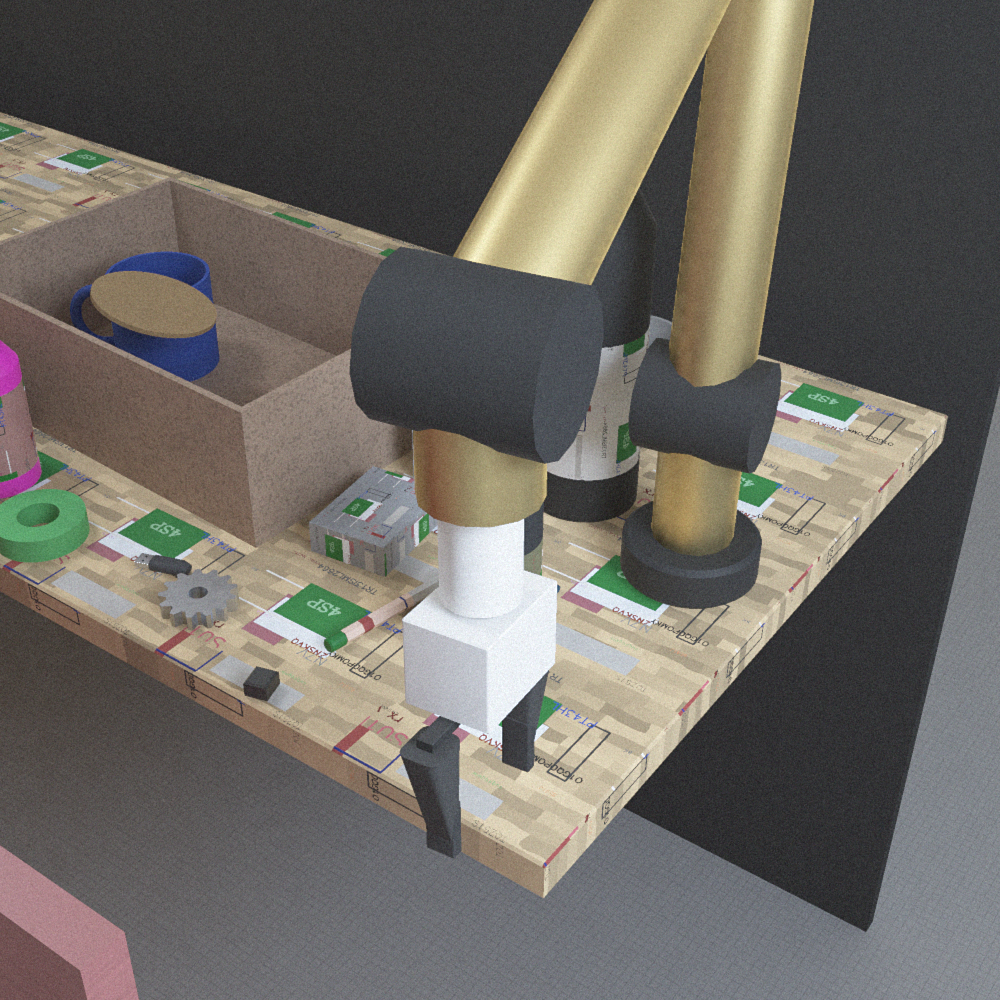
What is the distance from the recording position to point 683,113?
4.572 ft

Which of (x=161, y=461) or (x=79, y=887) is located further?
(x=79, y=887)

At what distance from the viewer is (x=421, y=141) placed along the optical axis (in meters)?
1.606

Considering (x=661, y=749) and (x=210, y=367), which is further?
(x=210, y=367)

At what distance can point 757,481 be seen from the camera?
46.31 inches

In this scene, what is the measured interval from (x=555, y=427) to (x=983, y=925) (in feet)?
4.674

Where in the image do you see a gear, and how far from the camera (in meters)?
[198,599], 1.023 meters

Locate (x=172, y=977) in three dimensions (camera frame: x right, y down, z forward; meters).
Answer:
(-0.390, 0.569, 1.709)

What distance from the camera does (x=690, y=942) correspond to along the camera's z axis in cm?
175.8

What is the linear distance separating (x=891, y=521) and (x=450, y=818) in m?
0.889

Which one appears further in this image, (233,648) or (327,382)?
(327,382)

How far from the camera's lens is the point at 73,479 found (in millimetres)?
1170

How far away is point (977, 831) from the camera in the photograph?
1.911 metres

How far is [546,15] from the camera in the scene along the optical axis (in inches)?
56.45

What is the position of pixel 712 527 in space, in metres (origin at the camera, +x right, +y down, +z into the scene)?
(0.151, 0.020, 1.021)

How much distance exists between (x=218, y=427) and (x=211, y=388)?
24.4 cm

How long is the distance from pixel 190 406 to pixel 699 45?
0.518 meters

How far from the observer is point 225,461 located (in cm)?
106.8
